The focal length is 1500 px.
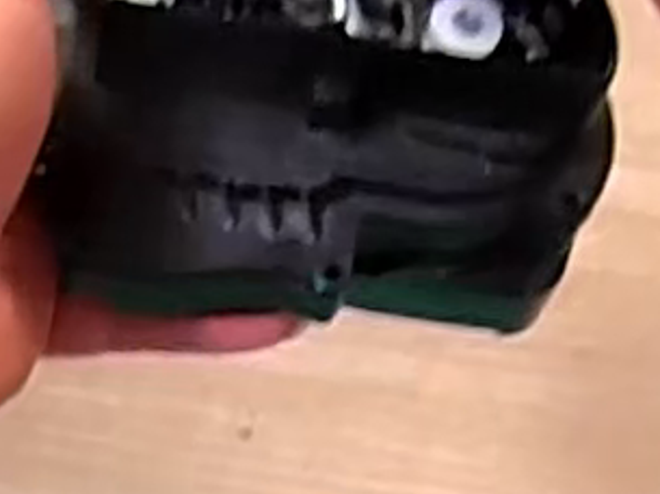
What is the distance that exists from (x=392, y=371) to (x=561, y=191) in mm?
326

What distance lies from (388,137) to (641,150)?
36.1 centimetres

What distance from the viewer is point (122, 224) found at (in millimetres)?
279

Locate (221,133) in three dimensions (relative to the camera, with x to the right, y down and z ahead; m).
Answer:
(-0.021, -0.022, 0.286)

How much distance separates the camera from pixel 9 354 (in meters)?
0.265

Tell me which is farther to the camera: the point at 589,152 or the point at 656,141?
the point at 656,141

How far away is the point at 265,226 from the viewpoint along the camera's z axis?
28.6 centimetres

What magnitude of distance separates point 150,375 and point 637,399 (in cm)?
20.5

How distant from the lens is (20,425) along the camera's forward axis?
600mm

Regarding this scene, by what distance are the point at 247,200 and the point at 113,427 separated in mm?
341

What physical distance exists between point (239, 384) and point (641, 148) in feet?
0.645

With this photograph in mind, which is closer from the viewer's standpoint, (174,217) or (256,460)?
(174,217)

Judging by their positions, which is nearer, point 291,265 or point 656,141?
point 291,265

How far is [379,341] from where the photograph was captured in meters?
0.621

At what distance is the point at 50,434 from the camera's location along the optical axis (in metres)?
0.604

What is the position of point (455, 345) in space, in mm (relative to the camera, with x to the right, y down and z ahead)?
(52, 41, 623)

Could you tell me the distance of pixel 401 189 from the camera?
0.295 meters

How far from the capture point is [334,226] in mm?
289

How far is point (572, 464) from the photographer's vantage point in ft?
2.073

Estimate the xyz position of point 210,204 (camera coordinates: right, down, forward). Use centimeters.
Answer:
(-2.3, -0.8, 28.4)

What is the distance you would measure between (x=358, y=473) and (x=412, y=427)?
0.029m
